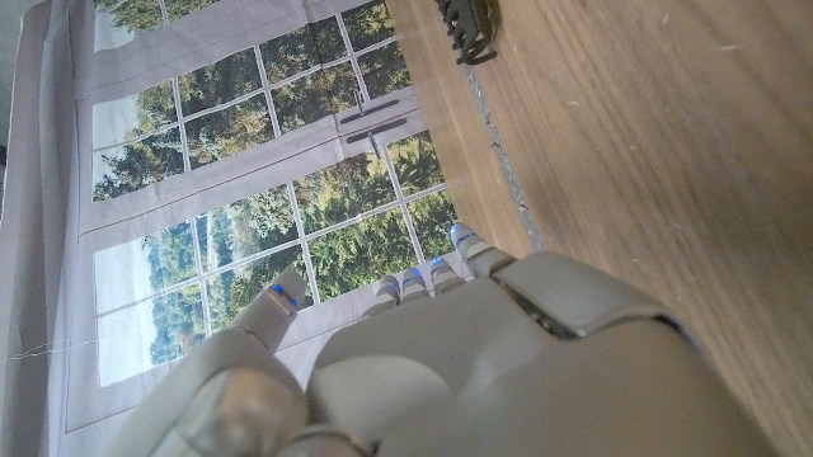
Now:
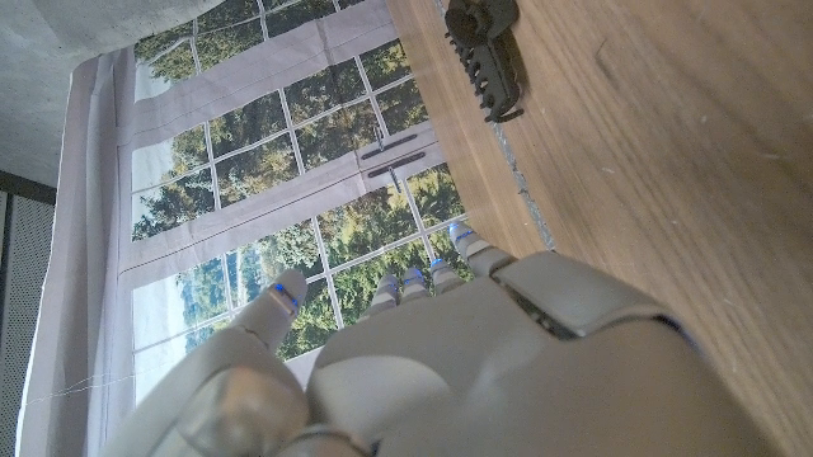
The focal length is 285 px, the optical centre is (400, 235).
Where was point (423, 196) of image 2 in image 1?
[403, 163]
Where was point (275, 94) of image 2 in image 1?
[249, 51]
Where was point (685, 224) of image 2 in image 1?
[643, 148]
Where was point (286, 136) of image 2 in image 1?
[261, 96]
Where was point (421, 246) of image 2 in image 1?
[399, 215]
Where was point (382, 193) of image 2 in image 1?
[361, 159]
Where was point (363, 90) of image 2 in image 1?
[344, 51]
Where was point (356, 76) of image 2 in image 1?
[337, 36]
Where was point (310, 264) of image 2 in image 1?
[285, 230]
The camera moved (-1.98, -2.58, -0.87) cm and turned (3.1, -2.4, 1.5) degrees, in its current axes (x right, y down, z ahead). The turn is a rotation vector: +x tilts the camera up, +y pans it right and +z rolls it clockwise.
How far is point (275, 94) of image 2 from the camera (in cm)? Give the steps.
In image 1: (249, 51)
Lens distortion: small, but non-square pixels can throw off triangulation
Depth by eye ≈ 67.8 cm
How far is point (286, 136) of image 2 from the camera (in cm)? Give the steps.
In image 1: (261, 96)
Lens distortion: small, but non-square pixels can throw off triangulation
Depth by eye ≈ 64.2 cm
